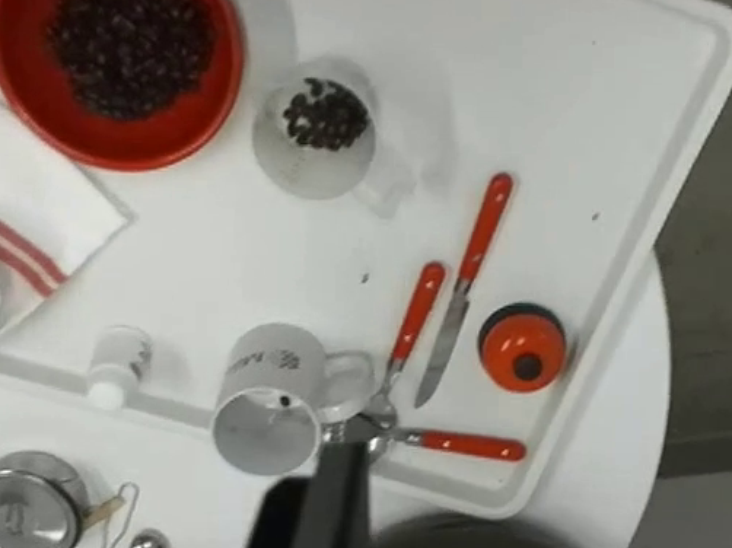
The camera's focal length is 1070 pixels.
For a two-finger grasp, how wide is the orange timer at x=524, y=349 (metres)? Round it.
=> approx. 0.07 metres
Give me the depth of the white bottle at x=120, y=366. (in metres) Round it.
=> approx. 0.81 metres
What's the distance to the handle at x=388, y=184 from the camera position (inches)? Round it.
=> approx. 31 inches
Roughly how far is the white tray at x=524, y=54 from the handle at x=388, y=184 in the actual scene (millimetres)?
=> approx. 136 millimetres
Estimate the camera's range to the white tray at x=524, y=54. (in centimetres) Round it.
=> approx. 75 centimetres
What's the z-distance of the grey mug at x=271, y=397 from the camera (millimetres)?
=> approx. 808 millimetres
